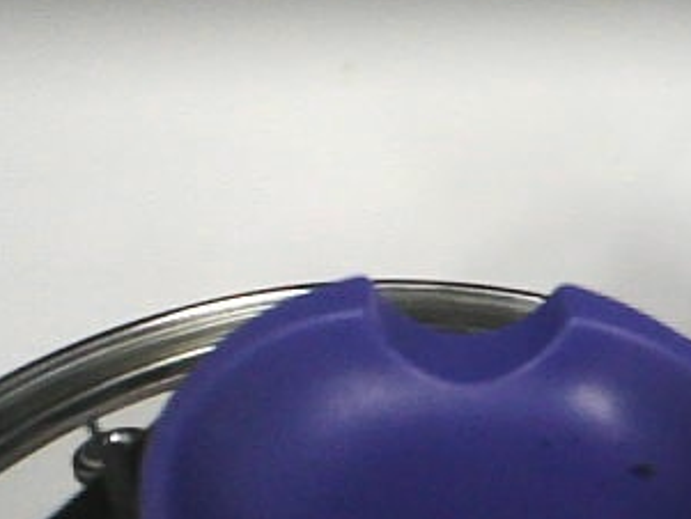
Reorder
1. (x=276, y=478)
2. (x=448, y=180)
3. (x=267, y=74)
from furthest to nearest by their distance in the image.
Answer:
(x=448, y=180), (x=267, y=74), (x=276, y=478)

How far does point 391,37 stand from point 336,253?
0.278ft

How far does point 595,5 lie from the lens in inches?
15.36

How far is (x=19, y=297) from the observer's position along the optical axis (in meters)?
0.418

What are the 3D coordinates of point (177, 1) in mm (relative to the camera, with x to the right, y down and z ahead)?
(-54, -85, 376)

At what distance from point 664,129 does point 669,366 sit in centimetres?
31.4

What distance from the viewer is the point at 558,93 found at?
0.404 metres

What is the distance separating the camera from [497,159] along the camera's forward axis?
1.357 feet

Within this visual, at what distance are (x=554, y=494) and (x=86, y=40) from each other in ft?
0.989

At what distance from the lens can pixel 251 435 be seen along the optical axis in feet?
0.367

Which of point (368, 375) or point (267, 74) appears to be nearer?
point (368, 375)

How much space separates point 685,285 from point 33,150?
0.251 m

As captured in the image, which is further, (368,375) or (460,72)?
(460,72)

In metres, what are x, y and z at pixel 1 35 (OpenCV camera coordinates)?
(-0.109, -0.072, 0.376)

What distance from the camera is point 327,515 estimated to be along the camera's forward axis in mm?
110

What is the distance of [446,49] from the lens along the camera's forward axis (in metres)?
0.392

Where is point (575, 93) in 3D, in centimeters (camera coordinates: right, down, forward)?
(8.4, -6.1, 40.4)

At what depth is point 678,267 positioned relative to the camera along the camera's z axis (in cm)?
44.3

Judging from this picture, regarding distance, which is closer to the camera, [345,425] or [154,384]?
[345,425]

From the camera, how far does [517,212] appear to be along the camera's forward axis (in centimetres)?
42.4

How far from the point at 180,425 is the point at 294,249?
1.033 feet

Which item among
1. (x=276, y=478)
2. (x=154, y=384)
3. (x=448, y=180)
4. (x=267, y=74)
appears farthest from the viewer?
(x=448, y=180)

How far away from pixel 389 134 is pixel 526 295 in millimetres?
219
